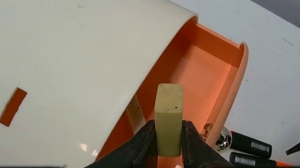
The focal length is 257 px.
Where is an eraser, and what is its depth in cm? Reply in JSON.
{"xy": [169, 109], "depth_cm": 12.2}
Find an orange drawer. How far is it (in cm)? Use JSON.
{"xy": [205, 66], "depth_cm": 25.3}
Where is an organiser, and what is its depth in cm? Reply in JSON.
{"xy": [60, 36], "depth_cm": 15.2}
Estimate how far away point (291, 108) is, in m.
0.47
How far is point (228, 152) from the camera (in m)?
0.41
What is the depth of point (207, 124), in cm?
22.2
